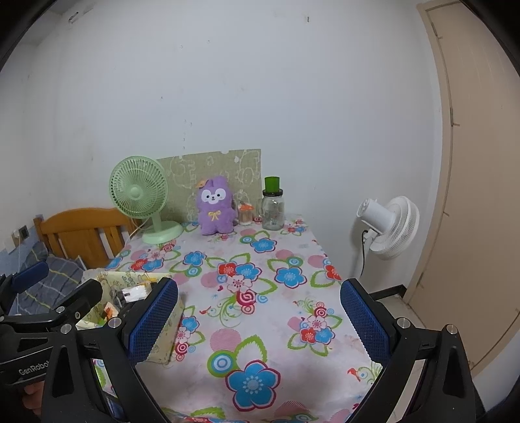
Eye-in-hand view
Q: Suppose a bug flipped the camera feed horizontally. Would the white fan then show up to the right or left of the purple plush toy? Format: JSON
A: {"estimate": "left"}
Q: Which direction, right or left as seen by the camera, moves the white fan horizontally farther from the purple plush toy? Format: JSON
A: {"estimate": "right"}
